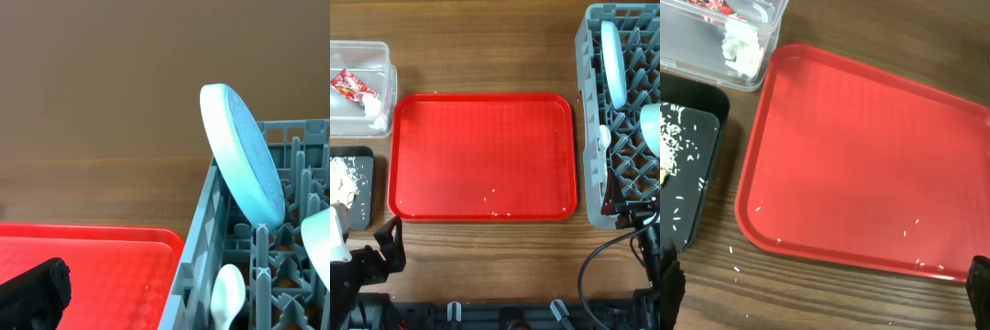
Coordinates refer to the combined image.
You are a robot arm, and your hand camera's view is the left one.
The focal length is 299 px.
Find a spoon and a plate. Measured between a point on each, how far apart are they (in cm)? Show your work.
Spoon: at (226, 293), depth ≈ 25.8 cm
Plate: at (239, 157), depth ≈ 26.6 cm
Gap across the image ≈ 12.0 cm
Depth gap = 26.6 − 25.8 = 0.8 cm
Distance = √(gap across the image² + depth gap²) = √(12.0² + 0.8²) = 12.0 cm
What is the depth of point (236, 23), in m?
0.508
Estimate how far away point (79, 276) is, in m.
0.350
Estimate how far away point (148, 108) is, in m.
0.600
